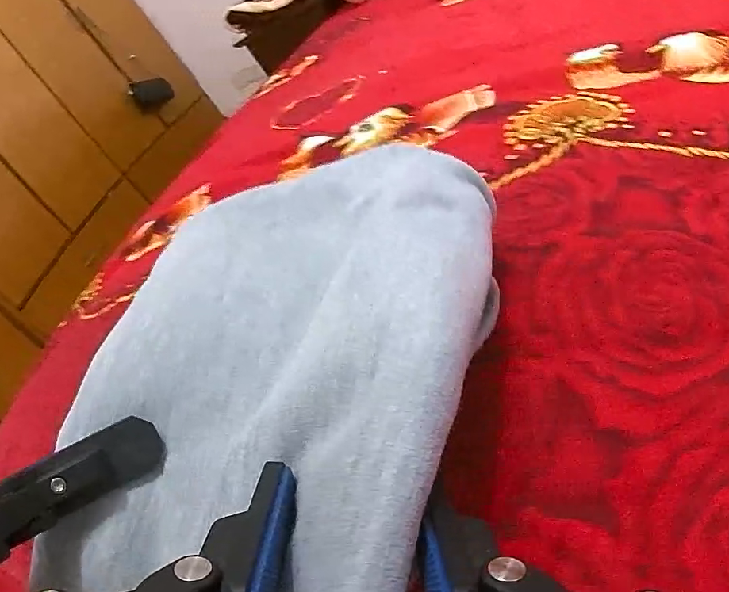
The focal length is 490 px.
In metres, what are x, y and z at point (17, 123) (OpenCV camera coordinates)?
(-1.372, -0.743, 1.514)

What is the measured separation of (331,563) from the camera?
8.6cm

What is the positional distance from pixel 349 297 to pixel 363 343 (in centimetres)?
1.8

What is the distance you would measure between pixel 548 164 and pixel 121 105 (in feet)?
7.484

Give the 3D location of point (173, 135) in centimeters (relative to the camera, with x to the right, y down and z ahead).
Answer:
(-94.4, -82.9, 223.6)

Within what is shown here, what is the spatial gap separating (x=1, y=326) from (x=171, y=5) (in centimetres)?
179.3

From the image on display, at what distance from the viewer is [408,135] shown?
0.362 m

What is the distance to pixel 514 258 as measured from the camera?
0.211m

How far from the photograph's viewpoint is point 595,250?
0.625ft

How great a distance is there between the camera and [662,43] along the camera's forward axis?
0.947 feet

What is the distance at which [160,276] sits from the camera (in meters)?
0.183

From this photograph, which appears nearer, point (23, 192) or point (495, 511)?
point (495, 511)

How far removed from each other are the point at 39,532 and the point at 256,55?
206.7cm

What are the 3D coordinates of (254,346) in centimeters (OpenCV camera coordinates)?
(-3.4, 1.5, 14.7)

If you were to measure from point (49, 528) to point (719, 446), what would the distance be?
0.677 ft

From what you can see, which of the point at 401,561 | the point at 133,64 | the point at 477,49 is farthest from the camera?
the point at 133,64

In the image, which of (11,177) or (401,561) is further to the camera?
(11,177)

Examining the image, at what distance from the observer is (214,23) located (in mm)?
2160

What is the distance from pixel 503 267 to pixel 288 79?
0.832 m

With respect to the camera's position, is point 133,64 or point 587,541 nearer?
point 587,541

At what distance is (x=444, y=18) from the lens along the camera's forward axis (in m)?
0.661

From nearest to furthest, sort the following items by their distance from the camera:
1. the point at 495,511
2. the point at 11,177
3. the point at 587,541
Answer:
the point at 587,541 → the point at 495,511 → the point at 11,177

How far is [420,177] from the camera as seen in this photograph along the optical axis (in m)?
0.170
